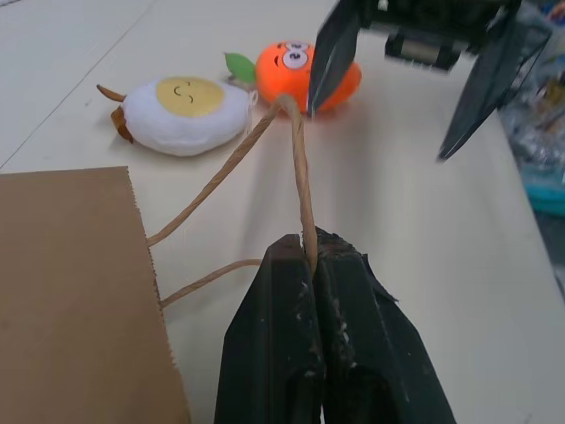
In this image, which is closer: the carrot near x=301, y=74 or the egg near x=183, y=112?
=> the egg
